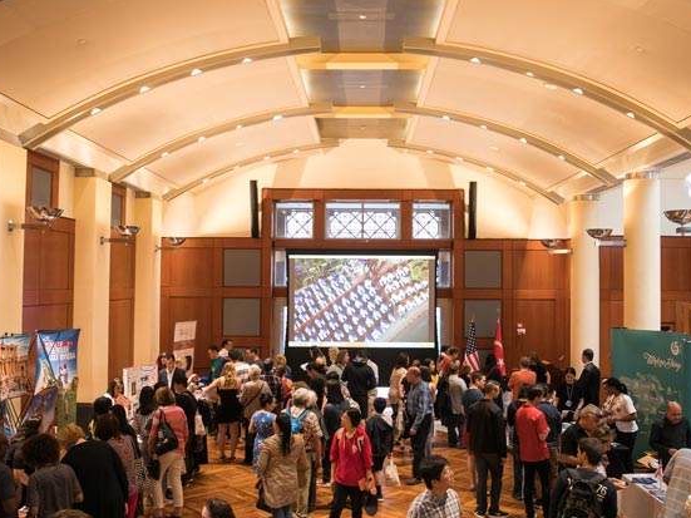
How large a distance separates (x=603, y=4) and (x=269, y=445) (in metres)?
5.17

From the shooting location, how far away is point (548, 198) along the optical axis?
15.2m

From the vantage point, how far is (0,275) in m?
8.23

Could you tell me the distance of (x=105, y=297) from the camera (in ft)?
37.5

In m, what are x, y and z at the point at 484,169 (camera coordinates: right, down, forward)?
(3.16, -2.02, 15.85)

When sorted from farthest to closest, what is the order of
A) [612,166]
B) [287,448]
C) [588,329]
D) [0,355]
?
[588,329]
[612,166]
[0,355]
[287,448]

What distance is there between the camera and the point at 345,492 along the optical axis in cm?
636

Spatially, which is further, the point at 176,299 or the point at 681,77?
the point at 176,299

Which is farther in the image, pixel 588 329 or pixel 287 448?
pixel 588 329

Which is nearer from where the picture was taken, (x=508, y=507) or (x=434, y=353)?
(x=508, y=507)

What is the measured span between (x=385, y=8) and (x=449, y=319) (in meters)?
8.87

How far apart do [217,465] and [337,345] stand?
19.8 feet

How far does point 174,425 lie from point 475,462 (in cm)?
312

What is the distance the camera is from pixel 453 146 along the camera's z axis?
14.4 metres

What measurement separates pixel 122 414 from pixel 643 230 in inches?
303

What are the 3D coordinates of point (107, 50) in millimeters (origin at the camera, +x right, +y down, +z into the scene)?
(-2612, -2286, 7792)

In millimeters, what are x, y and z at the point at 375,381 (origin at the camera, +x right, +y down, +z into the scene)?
(433, 1751, 10050)

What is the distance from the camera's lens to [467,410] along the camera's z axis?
27.0ft

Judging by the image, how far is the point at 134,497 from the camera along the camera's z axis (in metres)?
6.01

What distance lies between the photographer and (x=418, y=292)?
609 inches

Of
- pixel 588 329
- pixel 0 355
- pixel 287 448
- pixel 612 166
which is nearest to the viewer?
pixel 287 448

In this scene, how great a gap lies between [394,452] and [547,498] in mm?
3273

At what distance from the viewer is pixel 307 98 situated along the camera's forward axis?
11.9 metres
